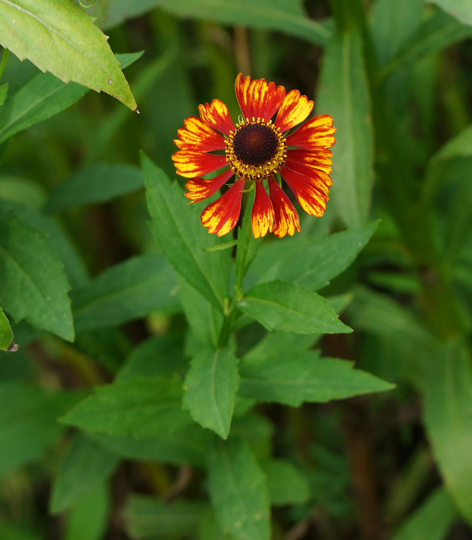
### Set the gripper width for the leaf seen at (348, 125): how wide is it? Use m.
0.024

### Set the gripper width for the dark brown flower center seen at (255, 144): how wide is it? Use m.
0.014

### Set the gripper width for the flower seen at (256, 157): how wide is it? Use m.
0.049

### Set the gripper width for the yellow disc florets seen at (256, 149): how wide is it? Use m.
0.019

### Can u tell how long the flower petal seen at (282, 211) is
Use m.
0.019

